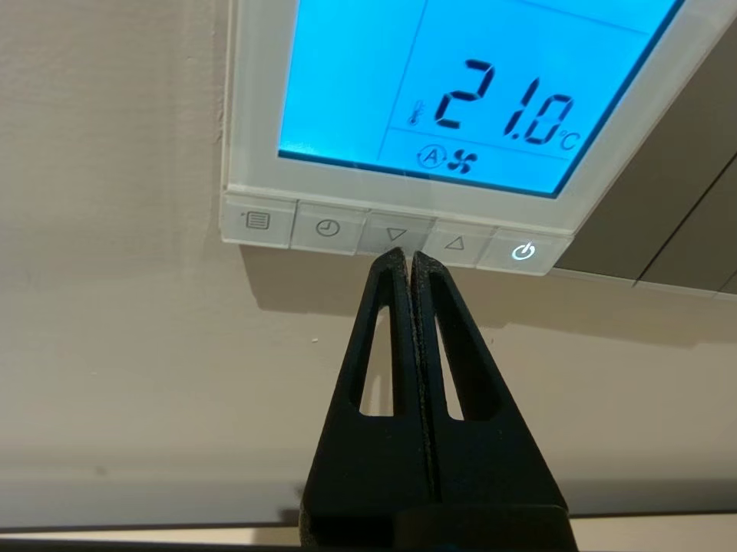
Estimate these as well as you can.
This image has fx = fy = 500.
The camera sees the spot at pixel (635, 382) at a depth of 227 millimeters.
Between the down-arrow key near (397, 231) and the power key near (524, 251), the distance is 35 millimeters.
Straight-line distance, the spot at pixel (77, 467) to the spot at pixel (21, 103): 195 millimeters.
Of the pair the power key near (524, 251) and the spot at pixel (21, 103), the one farther out is the power key near (524, 251).
The z-distance from the camera to the buttons near (328, 227) is 118 millimeters.
